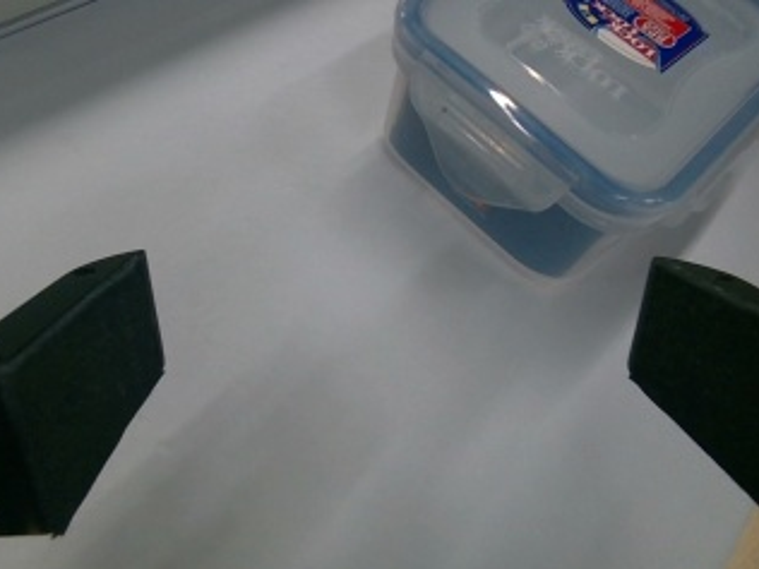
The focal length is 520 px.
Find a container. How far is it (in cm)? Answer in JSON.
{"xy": [594, 118], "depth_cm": 12.9}
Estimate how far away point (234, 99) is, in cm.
18.2
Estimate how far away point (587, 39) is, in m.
0.141
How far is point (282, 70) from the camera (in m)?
0.192
